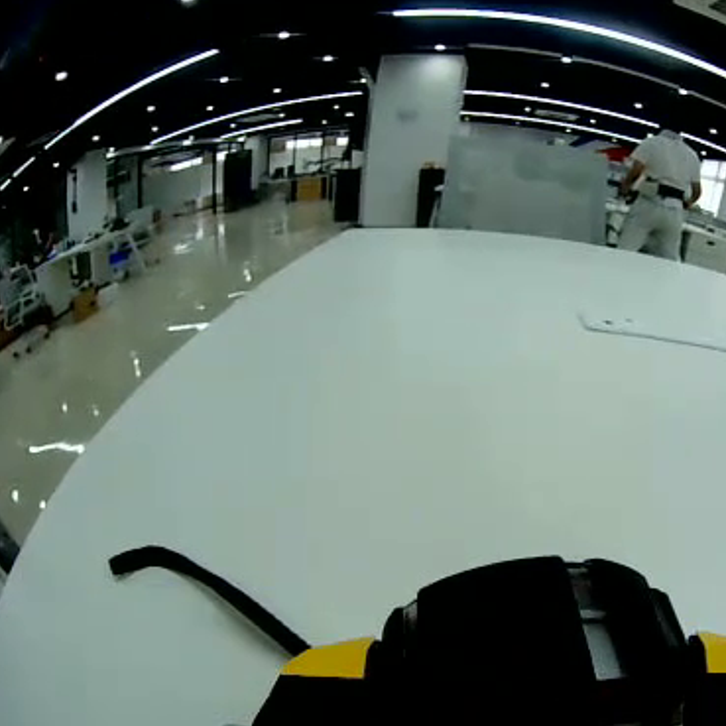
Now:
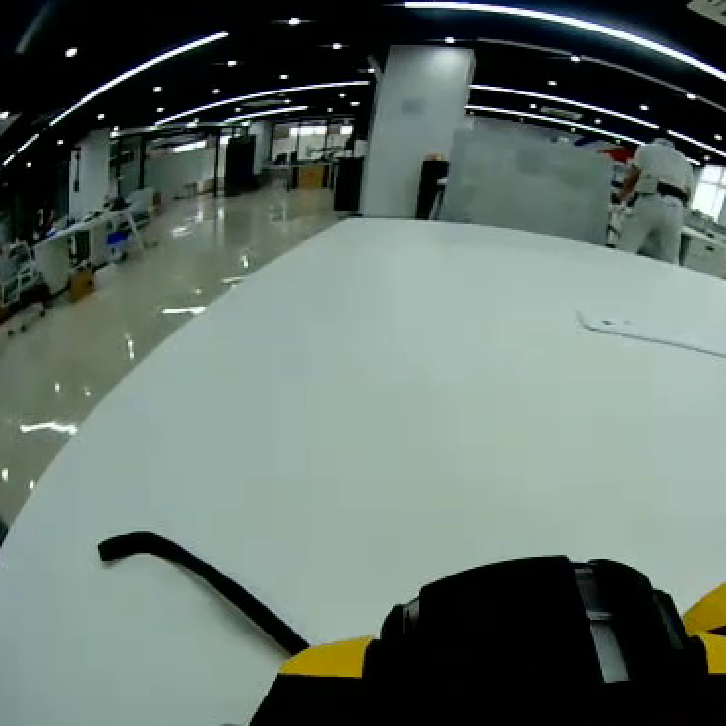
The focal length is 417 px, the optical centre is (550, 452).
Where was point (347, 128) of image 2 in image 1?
[342, 140]
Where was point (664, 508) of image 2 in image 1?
[670, 504]
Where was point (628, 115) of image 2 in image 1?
[623, 113]
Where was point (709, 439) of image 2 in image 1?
[714, 434]
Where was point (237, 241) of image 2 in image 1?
[238, 255]
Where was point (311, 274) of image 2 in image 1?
[313, 285]
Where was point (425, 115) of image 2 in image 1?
[420, 123]
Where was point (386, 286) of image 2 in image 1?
[387, 294]
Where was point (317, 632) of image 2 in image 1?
[324, 637]
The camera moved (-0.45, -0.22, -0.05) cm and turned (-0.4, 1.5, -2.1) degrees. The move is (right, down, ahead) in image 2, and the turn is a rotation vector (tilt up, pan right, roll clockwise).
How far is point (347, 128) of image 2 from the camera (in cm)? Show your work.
Match in image 1: (342, 140)
Lens distortion: too large to triangulate
Depth by eye ≈ 382.0 cm
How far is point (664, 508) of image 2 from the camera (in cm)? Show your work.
Match in image 1: (670, 504)
Lens distortion: small
Corrected for the turn = (670, 504) rotated by (0.4, -1.5, 2.1) degrees = (656, 505)
Disparity in x = 656 − 664 = -8 px, too small to triangulate
Depth by eye ≈ 25.7 cm
